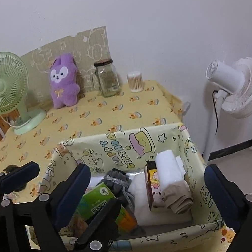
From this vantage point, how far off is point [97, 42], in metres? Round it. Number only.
0.57
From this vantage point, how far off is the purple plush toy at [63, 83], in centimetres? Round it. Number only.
56
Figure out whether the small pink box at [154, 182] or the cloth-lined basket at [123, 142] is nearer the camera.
small pink box
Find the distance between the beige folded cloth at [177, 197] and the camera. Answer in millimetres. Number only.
138
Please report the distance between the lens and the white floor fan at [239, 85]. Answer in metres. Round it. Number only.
0.48
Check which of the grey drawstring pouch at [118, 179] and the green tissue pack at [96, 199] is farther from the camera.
grey drawstring pouch
